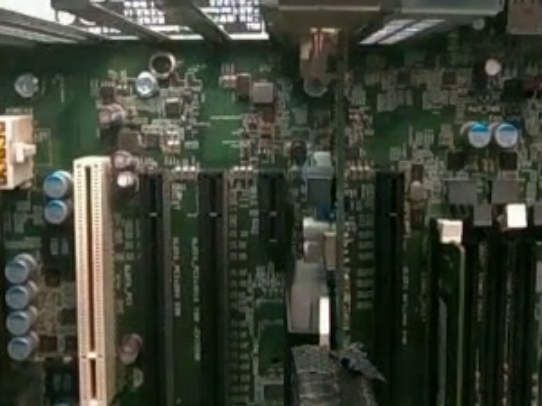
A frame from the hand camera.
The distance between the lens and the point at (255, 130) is 9.8 in.
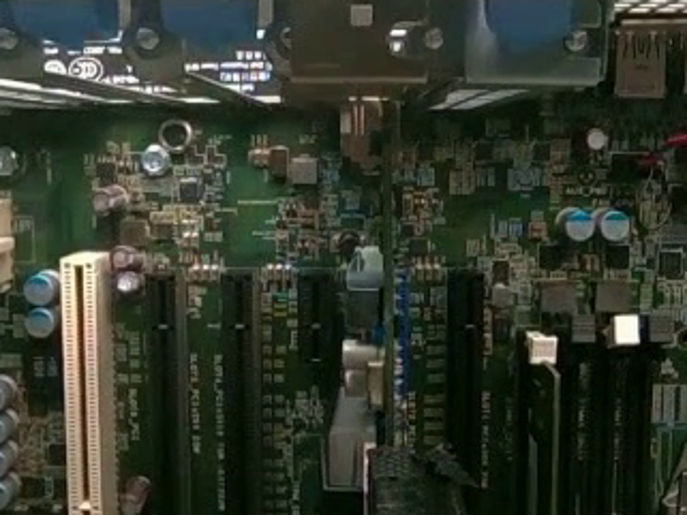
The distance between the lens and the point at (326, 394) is 9.4 in.
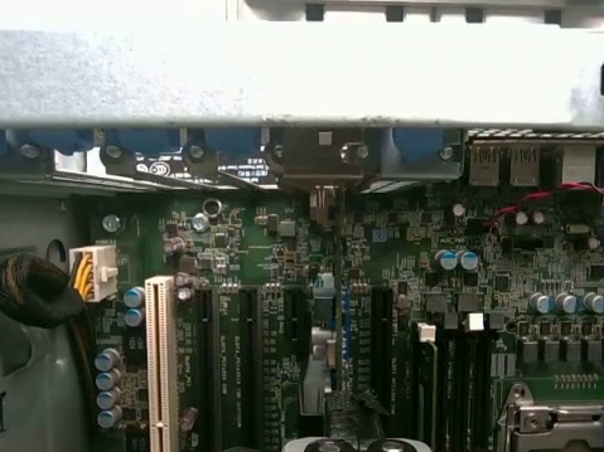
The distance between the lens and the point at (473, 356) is 9.0 in.
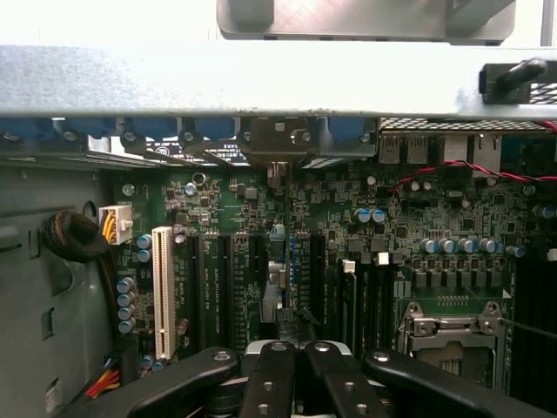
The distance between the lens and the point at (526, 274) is 9.2 in.
